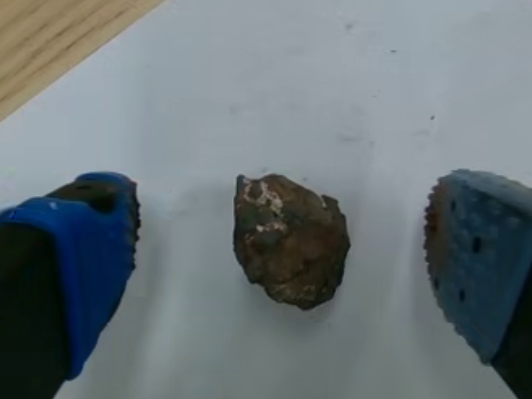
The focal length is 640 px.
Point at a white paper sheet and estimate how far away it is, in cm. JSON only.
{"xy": [365, 54], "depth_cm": 12.1}
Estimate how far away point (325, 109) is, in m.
0.123
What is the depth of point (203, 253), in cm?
12.9
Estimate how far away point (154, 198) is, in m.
0.128
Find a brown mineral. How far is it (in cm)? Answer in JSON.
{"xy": [291, 229], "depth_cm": 11.7}
